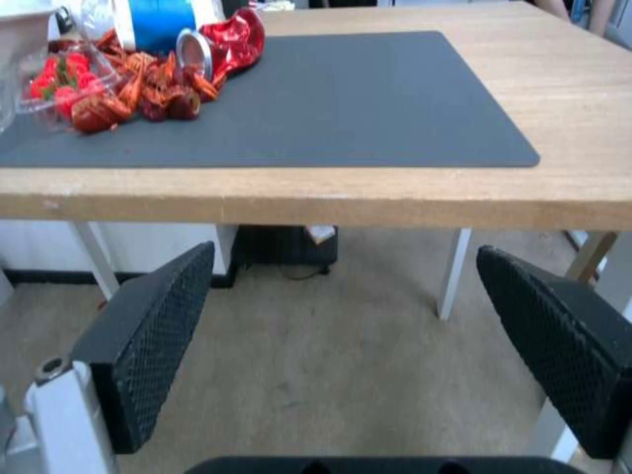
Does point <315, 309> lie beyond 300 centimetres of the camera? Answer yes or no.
No.
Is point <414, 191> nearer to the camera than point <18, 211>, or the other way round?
point <414, 191>
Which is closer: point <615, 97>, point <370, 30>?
point <615, 97>
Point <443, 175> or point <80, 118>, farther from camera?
point <80, 118>
